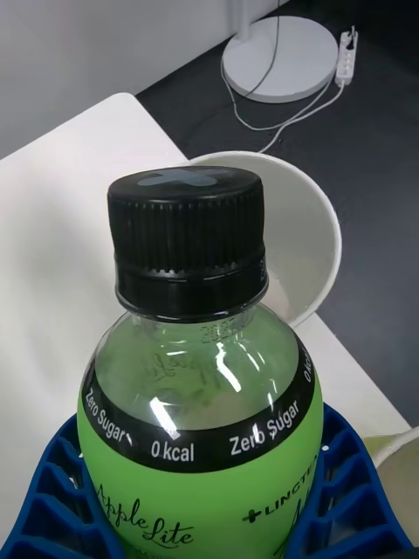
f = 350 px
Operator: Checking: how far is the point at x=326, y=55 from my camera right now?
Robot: The point at x=326, y=55 sits about 1.64 metres away.
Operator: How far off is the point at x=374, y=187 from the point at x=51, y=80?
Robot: Around 1.45 metres, point to point.
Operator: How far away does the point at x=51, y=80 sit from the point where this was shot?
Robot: I'd estimate 1.47 metres.
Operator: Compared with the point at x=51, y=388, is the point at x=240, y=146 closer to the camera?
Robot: No
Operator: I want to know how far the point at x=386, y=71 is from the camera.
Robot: Maybe 1.63 metres.
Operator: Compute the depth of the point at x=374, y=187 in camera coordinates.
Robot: Close to 1.41 metres.
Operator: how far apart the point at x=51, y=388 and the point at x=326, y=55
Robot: My estimate is 1.88 metres.
